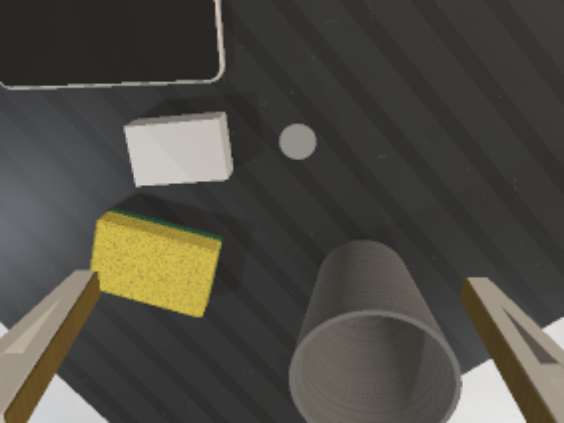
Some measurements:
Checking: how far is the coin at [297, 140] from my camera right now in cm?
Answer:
35.2 cm
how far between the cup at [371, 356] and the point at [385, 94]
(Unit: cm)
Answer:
17.3 cm
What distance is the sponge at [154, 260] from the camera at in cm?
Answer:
37.1 cm
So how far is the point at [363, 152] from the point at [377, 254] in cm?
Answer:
6.8 cm
